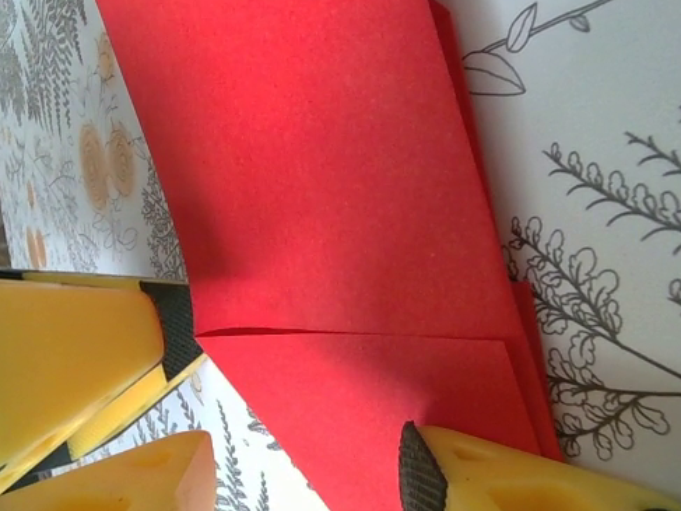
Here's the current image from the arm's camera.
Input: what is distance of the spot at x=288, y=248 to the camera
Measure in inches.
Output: 4.5 in from the camera.
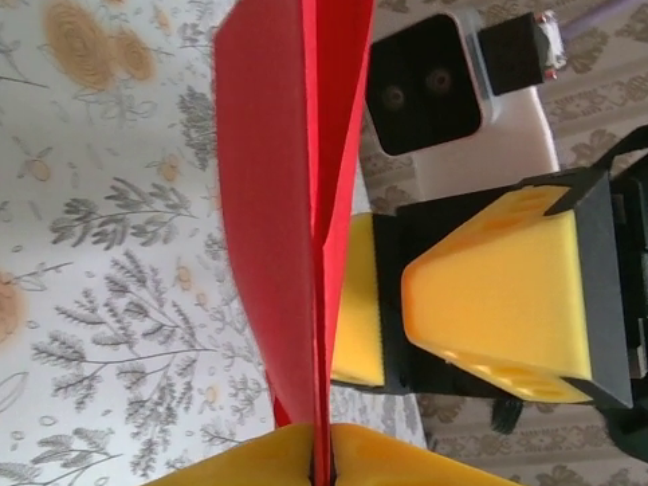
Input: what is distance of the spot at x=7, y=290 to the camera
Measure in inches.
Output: 7.5 in from the camera.
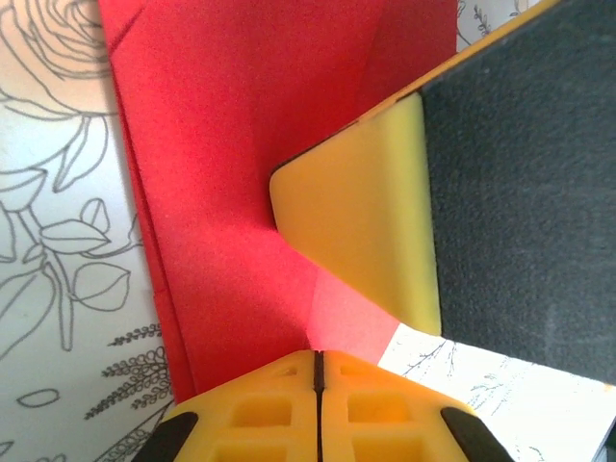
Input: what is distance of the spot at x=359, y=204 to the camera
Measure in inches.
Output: 2.2 in from the camera.
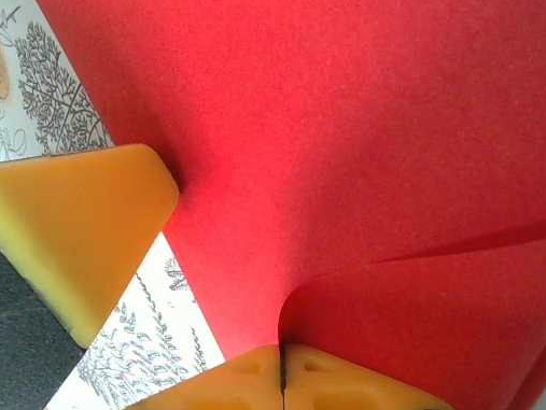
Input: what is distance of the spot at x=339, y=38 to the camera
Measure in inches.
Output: 2.3 in from the camera.
